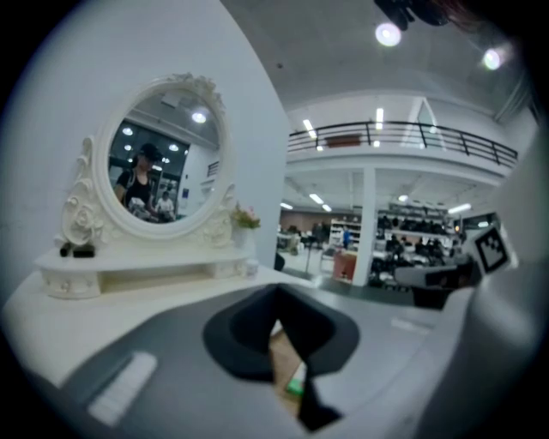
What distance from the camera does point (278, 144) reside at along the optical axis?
981mm

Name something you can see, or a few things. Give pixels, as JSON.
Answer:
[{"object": "green box", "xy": [296, 388]}]

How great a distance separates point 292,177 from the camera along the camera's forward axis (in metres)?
3.623

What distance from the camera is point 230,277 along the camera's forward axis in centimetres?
48.9

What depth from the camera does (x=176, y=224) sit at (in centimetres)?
41.2

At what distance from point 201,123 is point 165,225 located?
1.492ft

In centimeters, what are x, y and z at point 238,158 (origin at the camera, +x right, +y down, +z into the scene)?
(-19.1, -33.0, 62.1)

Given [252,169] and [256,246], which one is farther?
[256,246]

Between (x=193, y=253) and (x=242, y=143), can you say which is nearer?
(x=193, y=253)

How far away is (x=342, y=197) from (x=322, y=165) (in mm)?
2524

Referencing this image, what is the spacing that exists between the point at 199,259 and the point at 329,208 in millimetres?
5136

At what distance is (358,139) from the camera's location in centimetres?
235.4

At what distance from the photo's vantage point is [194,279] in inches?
16.09

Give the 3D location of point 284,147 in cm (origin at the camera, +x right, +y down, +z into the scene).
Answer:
(8.8, -67.9, 108.3)

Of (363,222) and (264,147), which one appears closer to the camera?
(264,147)

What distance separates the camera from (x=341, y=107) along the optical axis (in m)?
3.060

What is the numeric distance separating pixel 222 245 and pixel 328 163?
9.121 feet

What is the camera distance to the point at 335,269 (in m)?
2.599
